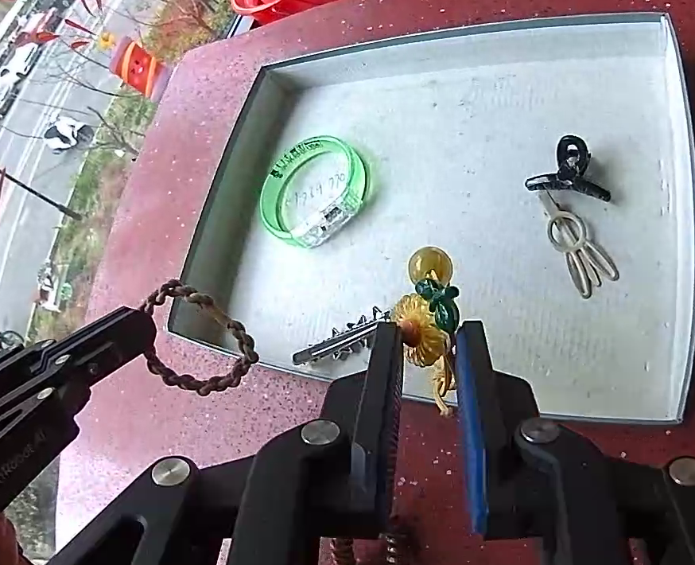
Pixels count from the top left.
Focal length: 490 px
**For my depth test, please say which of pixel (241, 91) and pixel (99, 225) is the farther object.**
Pixel (99, 225).

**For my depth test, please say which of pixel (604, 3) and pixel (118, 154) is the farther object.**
Pixel (118, 154).

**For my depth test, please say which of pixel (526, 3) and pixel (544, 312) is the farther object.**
Pixel (526, 3).

